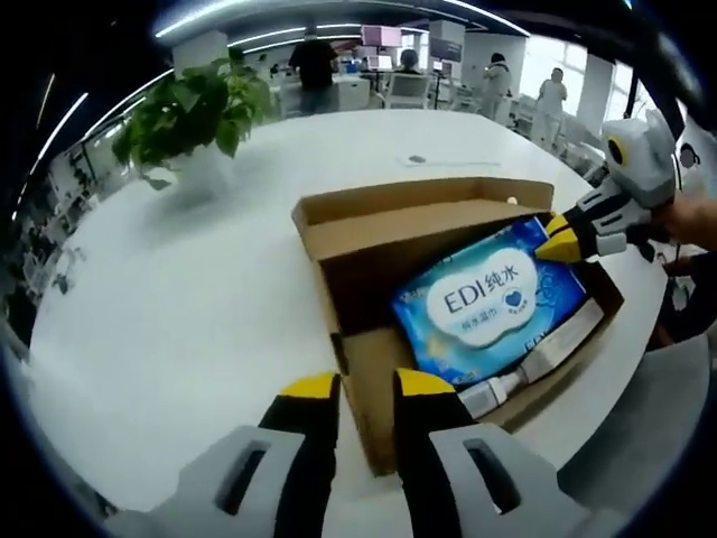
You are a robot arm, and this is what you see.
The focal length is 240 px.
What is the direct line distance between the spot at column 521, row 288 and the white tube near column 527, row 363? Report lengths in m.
0.068 m.
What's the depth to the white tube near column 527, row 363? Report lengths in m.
0.162 m.
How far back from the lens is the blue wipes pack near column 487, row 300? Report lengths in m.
0.182 m.
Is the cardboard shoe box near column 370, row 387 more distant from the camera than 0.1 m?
Yes.
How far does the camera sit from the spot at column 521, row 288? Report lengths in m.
0.177 m.
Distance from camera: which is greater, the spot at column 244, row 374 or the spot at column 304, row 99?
The spot at column 304, row 99.
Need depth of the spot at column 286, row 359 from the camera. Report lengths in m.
0.215 m.
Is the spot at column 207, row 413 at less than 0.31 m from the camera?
Yes.
